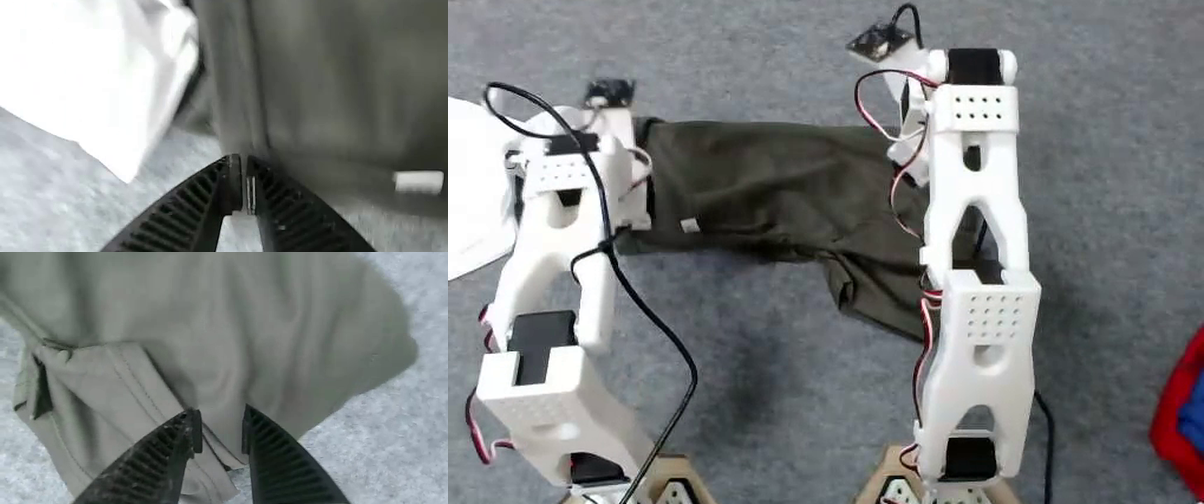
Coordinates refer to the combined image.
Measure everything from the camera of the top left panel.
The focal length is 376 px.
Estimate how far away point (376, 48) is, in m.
0.131
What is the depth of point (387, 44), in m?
0.130
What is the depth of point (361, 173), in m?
0.140
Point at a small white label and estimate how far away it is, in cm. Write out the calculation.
Pixel: (417, 180)
Edges: (394, 183), (442, 183)
Span in the image = 442 - 394 = 48 px
Physical span ≈ 1.7 cm
Depth = focal length · physical span / span in the image = 376 · 1.7 / 48 = 13.3 cm
